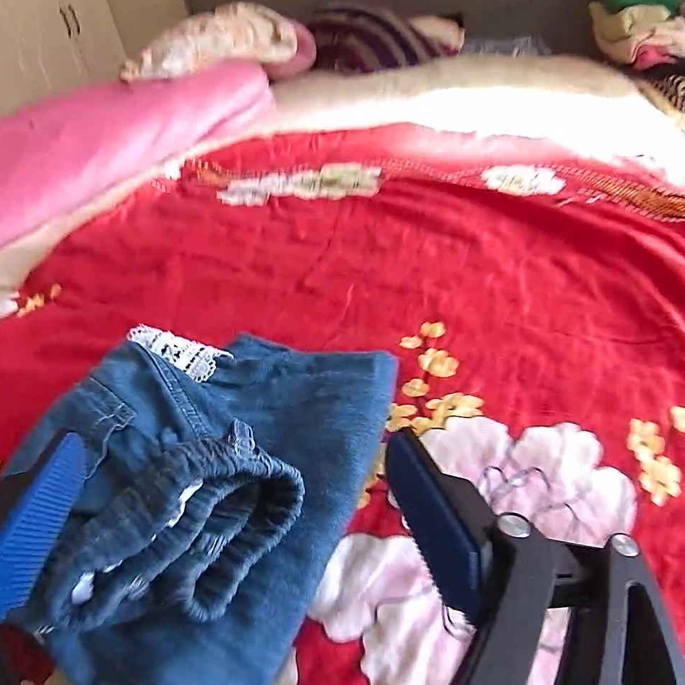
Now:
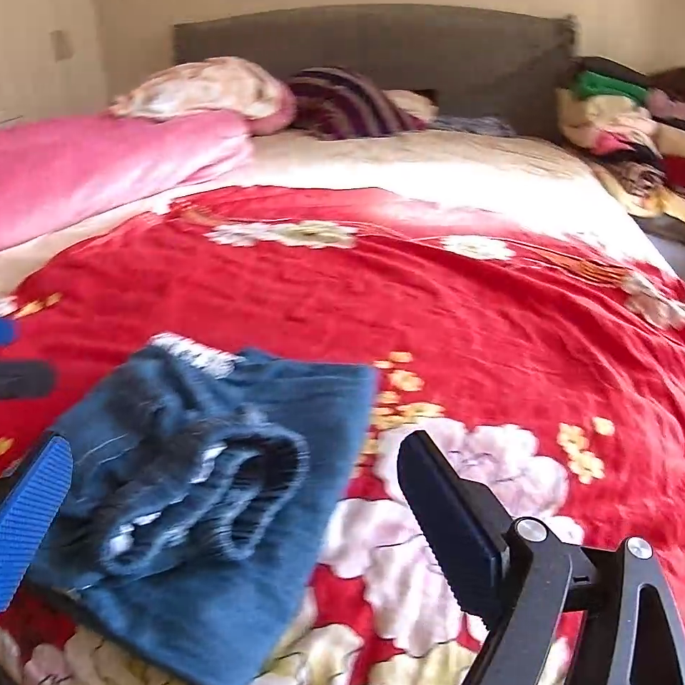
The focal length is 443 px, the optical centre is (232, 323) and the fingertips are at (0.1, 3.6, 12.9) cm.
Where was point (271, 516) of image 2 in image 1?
[248, 569]
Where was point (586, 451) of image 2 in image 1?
[661, 456]
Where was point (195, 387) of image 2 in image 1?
[174, 396]
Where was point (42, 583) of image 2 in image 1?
[15, 621]
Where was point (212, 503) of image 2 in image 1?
[181, 550]
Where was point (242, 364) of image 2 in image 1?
[230, 362]
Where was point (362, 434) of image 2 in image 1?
[374, 449]
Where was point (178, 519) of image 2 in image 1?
[142, 568]
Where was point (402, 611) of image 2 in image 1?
out of view
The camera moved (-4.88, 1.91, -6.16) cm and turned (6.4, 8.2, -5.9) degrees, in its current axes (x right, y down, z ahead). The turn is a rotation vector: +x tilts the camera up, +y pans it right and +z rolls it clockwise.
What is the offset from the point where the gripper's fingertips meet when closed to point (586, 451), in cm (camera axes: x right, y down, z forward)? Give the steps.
Same point in image 1: (661, 456)
Lens distortion: too large to triangulate
Depth ≈ 21.3 cm
Right of the camera ≈ 23.4 cm
Down from the camera ≈ 8.4 cm
Offset = (right, down, depth) - fingertips = (23.4, 8.4, 21.3) - (0.1, 3.6, 12.9) = (23.3, 4.8, 8.4) cm
Would the fingertips close on that exact spot? no
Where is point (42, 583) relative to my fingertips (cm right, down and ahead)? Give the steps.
Same point in image 1: (15, 621)
Lens distortion: too large to triangulate
Depth ≈ 19.3 cm
Right of the camera ≈ -10.3 cm
Down from the camera ≈ 14.1 cm
Offset = (right, down, depth) - fingertips = (-10.3, 14.1, 19.3) - (0.1, 3.6, 12.9) = (-10.4, 10.5, 6.4) cm
Would the fingertips close on that exact spot? no
